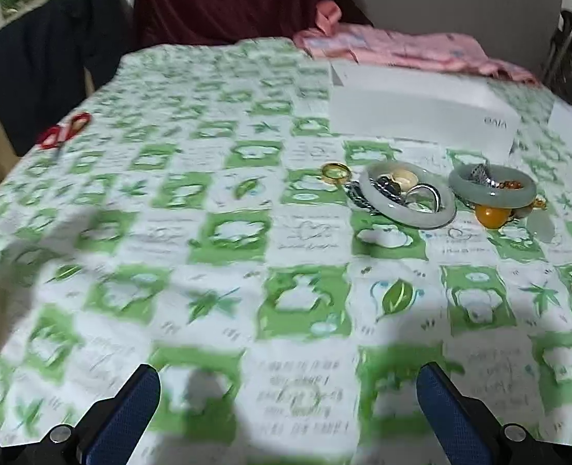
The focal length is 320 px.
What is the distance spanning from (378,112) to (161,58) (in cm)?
57.5

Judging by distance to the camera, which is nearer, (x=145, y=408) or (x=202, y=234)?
(x=145, y=408)

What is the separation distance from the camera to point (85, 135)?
0.35 metres

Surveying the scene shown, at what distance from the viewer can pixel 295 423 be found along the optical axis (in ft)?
0.36

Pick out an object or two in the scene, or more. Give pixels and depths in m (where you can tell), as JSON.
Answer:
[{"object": "amber bead", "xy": [490, 216], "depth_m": 0.187}, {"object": "pale jade bangle", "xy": [407, 198]}, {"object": "greener bangle", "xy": [492, 186]}, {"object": "gold ring", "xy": [334, 173]}]

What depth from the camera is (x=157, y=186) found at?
9.31 inches

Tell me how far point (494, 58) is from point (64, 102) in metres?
1.28

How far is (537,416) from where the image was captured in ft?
0.31

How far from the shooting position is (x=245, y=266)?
6.73 inches

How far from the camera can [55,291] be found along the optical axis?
0.501ft

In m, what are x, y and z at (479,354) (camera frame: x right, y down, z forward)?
(0.093, 0.055, 0.123)

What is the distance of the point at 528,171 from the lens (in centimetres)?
24.1

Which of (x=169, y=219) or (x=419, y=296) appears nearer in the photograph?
(x=419, y=296)

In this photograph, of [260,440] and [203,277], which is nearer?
[260,440]

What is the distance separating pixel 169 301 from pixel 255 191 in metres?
0.10

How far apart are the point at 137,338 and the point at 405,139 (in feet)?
0.87

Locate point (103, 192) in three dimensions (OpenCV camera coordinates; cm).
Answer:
(-15.4, -3.8, 23.9)

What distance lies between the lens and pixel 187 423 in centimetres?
11.1
